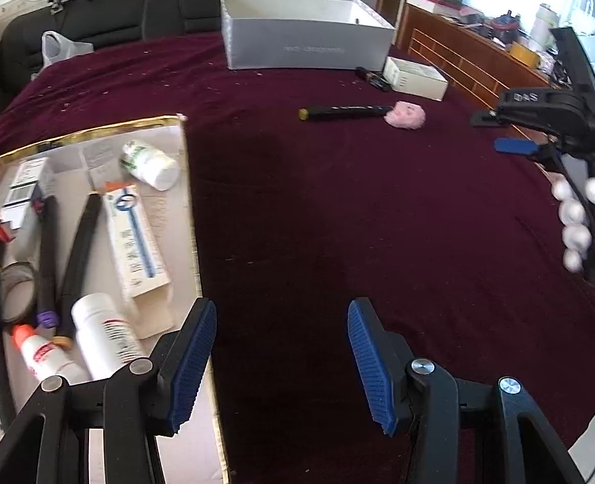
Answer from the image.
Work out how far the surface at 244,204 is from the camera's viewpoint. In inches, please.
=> 10.6
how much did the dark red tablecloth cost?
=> can't tell from the photo
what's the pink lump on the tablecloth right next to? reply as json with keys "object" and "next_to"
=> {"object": "pink lump", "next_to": "black marker-like stick"}
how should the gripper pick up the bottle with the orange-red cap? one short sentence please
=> close the fingers gently around its body, taking care not to squeeze it or knock the things beside it.
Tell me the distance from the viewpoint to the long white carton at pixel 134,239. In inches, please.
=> 8.1
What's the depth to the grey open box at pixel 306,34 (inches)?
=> 16.6
